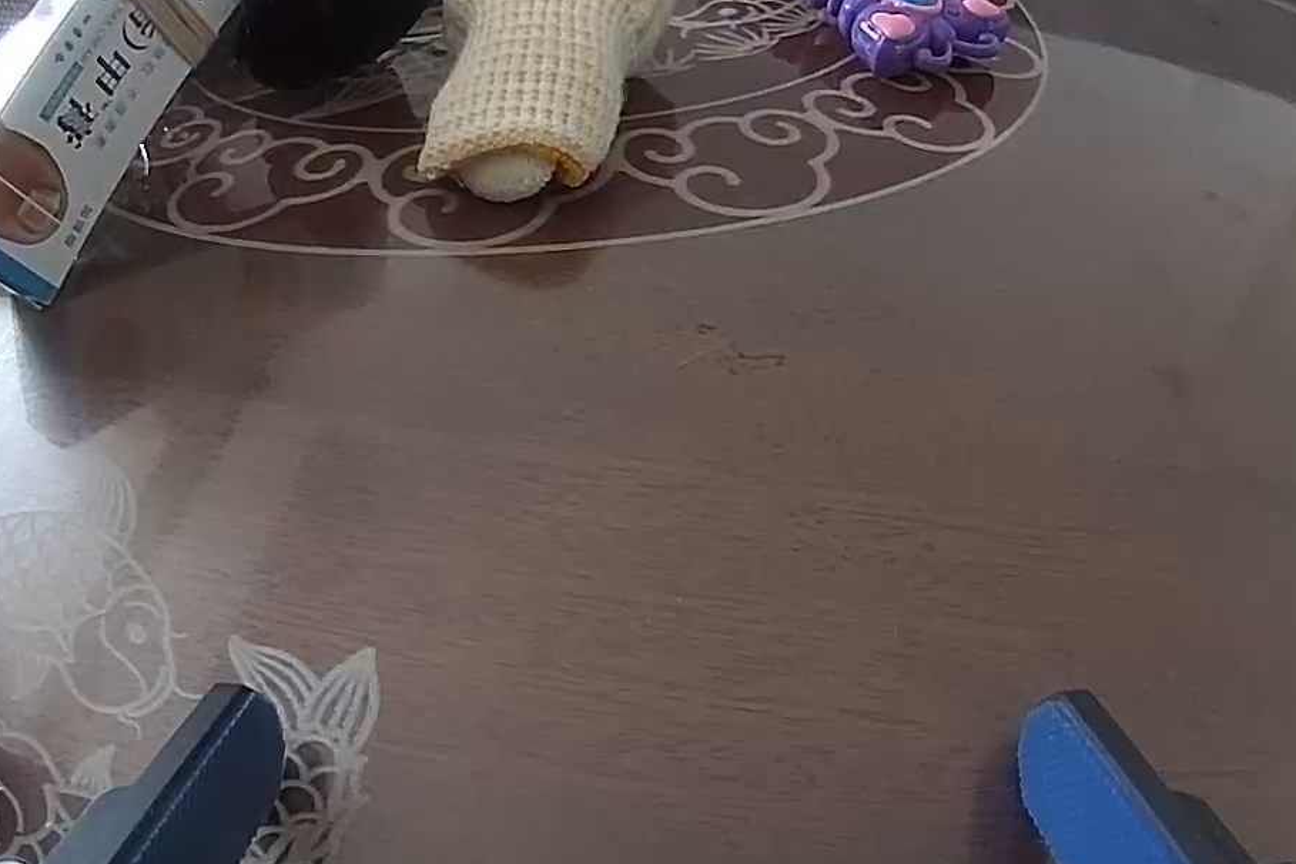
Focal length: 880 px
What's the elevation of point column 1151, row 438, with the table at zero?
~0.0 cm
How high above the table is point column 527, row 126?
~2.2 cm
